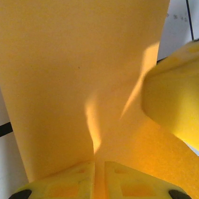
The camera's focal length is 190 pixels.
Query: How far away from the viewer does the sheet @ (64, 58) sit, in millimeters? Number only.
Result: 79
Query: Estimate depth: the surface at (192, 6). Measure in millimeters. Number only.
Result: 169
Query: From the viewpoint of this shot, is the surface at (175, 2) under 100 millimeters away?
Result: No
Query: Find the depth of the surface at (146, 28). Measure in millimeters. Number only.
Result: 116
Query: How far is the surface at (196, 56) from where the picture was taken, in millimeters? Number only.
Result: 70
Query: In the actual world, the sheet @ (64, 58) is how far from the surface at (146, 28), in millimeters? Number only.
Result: 63
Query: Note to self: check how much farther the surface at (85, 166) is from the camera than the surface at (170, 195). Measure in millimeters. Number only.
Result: 21
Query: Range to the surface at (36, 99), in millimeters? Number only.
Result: 73
